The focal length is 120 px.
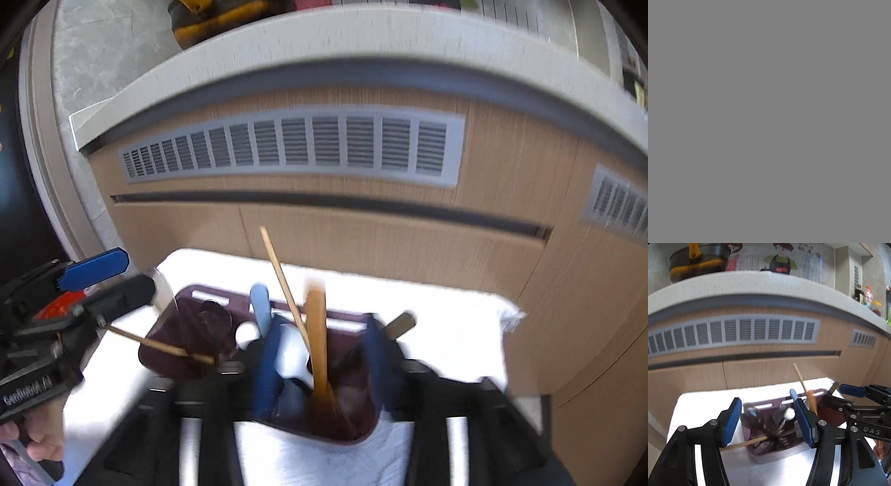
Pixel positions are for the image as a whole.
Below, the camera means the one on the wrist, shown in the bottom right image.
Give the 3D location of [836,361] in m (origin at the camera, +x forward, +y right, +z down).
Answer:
(0.424, 0.281, -0.015)

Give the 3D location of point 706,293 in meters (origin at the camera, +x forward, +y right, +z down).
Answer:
(0.187, -0.133, -0.155)

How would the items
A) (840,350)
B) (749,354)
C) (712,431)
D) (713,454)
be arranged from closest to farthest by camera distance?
1. (713,454)
2. (712,431)
3. (749,354)
4. (840,350)

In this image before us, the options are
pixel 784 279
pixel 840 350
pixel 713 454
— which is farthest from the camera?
pixel 840 350

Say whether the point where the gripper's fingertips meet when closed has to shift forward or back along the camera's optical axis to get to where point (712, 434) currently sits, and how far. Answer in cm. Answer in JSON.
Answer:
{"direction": "back", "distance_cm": 6.6}

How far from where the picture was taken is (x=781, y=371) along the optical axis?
376mm

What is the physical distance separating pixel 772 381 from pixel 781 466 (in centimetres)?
26.9

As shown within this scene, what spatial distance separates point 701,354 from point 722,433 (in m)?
0.27

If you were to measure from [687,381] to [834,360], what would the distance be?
55.3cm

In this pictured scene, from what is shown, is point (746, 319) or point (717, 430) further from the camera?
point (746, 319)

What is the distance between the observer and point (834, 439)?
0.06 metres

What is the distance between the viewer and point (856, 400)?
686 millimetres

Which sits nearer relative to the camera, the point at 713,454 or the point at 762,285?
the point at 713,454

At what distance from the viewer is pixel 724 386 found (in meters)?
0.35

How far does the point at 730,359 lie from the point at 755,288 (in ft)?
0.66

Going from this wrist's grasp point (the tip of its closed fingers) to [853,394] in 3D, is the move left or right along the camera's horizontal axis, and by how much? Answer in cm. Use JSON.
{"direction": "right", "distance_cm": 15.2}

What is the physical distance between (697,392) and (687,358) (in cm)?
12.3

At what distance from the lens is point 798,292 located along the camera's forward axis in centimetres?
23.4

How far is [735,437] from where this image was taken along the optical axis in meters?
0.22

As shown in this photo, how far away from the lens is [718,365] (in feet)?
1.02

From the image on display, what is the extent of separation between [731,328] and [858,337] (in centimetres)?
50.7

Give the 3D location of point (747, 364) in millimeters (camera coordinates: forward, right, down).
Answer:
(333, -65, 0)

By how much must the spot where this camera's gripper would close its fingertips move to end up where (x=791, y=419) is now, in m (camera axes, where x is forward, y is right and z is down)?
(0.055, 0.041, 0.055)

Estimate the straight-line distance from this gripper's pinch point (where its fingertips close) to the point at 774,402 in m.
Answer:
0.07

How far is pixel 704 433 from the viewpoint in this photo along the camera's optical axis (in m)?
0.06

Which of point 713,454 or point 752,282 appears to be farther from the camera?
point 752,282

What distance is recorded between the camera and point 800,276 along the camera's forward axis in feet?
2.25
